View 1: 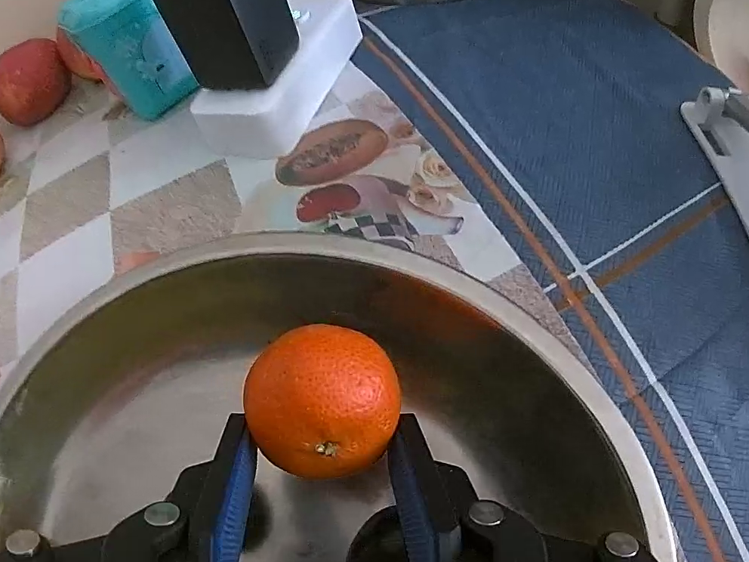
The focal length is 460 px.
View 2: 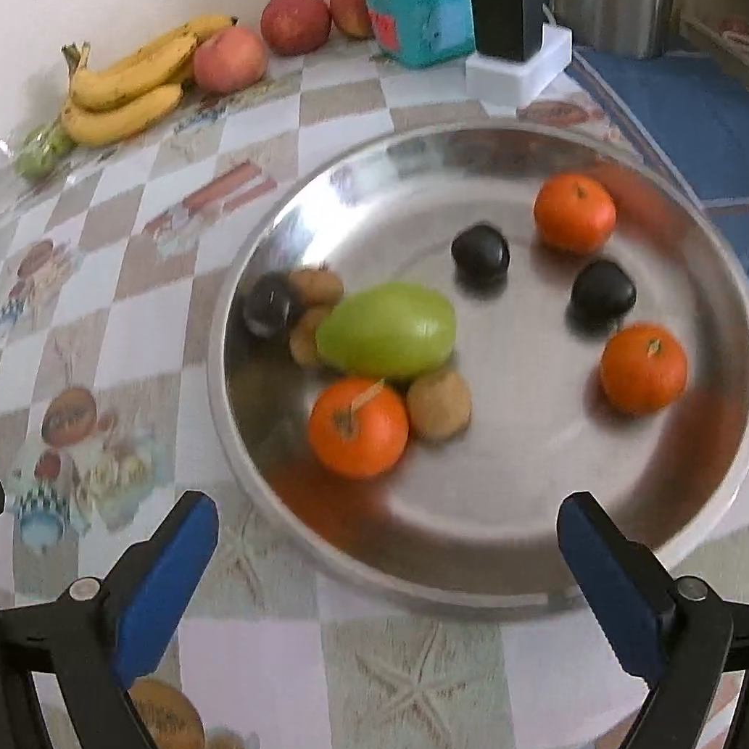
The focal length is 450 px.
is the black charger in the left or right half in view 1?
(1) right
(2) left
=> (2)
